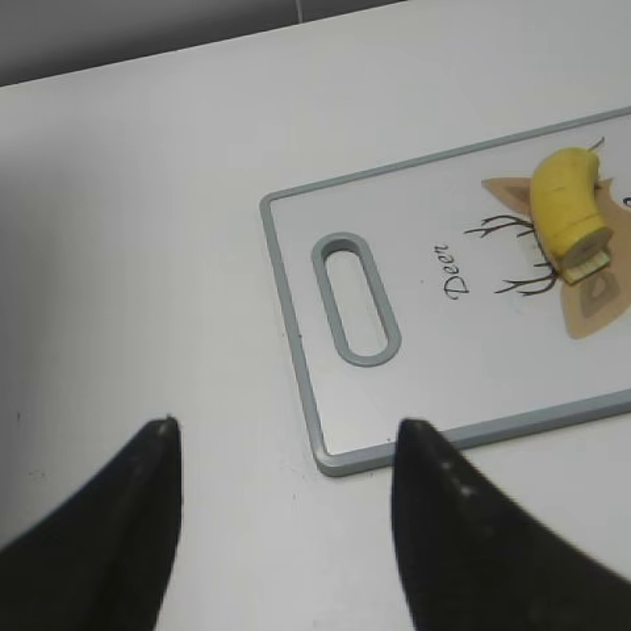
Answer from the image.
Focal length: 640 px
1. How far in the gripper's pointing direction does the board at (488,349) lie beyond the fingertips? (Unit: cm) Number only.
24
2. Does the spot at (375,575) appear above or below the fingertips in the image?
Below.
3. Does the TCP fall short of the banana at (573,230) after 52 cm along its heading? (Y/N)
N.
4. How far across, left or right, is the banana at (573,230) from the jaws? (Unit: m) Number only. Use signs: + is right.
0.17
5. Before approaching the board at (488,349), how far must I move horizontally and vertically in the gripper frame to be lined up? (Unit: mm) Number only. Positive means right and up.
(119, -86)
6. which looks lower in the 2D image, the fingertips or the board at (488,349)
The fingertips.
